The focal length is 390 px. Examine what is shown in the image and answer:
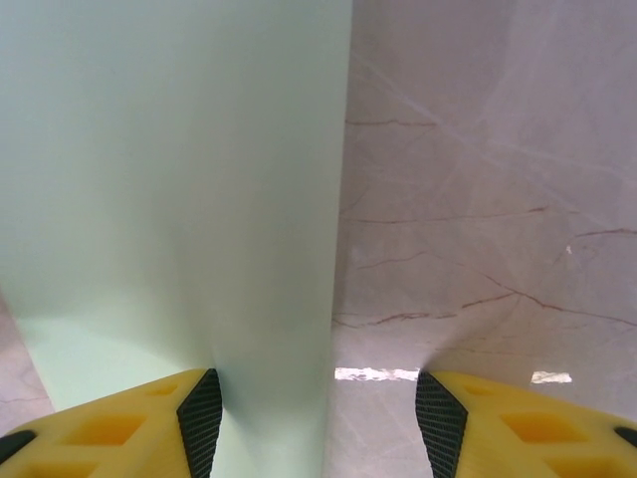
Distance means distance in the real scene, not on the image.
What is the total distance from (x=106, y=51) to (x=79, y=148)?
21mm

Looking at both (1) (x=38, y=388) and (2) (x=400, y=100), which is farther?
(1) (x=38, y=388)

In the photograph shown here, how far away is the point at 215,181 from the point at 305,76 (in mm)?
26

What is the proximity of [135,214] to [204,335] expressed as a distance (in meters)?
0.033

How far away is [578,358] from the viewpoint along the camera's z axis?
0.257ft

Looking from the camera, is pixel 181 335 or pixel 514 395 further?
pixel 181 335

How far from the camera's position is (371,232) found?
0.074 m

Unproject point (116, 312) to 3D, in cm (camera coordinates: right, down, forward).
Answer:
(-5.0, 1.8, 9.8)

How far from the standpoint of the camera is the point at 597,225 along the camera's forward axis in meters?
0.065

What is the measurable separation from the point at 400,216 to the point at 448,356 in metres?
0.035

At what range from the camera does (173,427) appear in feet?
0.217

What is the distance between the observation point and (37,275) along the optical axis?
9.7 cm

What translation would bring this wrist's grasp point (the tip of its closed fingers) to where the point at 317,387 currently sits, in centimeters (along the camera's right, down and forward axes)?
(-0.1, 0.2, 0.4)

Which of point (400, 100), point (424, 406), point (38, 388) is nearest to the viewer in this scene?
point (400, 100)

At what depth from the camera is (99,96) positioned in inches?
2.77

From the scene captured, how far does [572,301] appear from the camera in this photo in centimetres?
7.2

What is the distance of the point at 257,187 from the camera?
0.073m

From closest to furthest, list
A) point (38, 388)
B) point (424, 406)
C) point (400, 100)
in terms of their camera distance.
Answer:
1. point (400, 100)
2. point (424, 406)
3. point (38, 388)

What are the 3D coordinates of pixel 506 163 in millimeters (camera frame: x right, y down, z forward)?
(31, -12, 63)

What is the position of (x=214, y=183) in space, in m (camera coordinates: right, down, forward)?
(-0.019, -0.011, 0.075)

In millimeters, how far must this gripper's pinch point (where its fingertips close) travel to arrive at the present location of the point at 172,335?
39

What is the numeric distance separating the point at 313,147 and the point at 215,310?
4.6 cm

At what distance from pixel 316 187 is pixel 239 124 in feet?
0.057

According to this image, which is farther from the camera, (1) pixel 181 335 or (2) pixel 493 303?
(1) pixel 181 335

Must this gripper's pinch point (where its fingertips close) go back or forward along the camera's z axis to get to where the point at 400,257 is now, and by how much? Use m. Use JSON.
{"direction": "back", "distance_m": 0.018}

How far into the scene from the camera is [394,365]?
0.292 ft

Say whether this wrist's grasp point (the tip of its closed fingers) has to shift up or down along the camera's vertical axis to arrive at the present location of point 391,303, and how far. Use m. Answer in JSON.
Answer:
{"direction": "up", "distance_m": 0.022}
